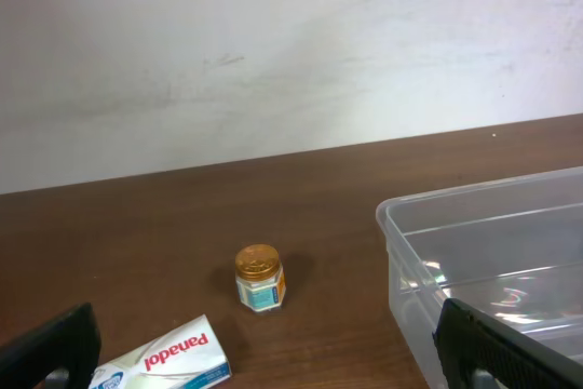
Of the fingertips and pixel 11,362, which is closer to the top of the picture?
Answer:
The fingertips.
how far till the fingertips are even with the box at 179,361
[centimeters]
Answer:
About 10.8 centimeters.
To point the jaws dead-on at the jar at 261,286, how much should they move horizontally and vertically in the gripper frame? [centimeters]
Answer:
Left: 0.7 centimeters, then down: 13.5 centimeters.
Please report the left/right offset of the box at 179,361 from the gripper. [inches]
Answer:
Left: 2.6 inches.
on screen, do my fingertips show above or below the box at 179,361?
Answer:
Above.
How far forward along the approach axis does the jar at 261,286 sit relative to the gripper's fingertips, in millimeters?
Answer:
About 170 millimeters.
